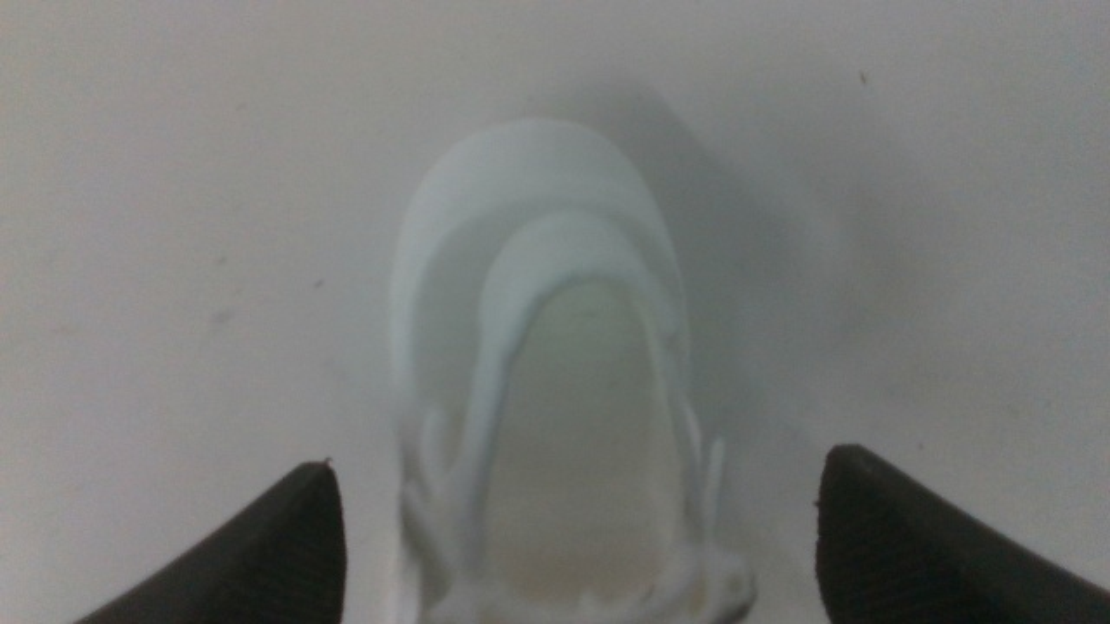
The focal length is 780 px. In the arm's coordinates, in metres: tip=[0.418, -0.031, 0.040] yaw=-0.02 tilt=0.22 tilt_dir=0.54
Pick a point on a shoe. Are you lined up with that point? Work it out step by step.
Shoe: pixel (555, 347)
Going straight down, the gripper lands at: (562, 449)
Offset right in the image ≈ 0.000 m
Offset up in the image ≈ 0.018 m
Image right, in the arm's axes = (cos(yaw), sin(yaw)) = (cos(-0.02), sin(-0.02)) = (1.000, -0.020)
Image up, in the arm's axes = (-sin(yaw), cos(yaw)) = (0.020, 1.000)
Move = offset right × image right + offset up × image up = 0.000 × (1.000, -0.020) + 0.018 × (0.020, 1.000) = (0.000, 0.018) m
Goal = tip + move = (0.418, -0.031) + (0.000, 0.018) = (0.418, -0.013) m
Distance to move = √(0.000² + 0.018²) = 0.018 m
Lined up (within 0.02 m)? 0.018 < 0.02, so yes
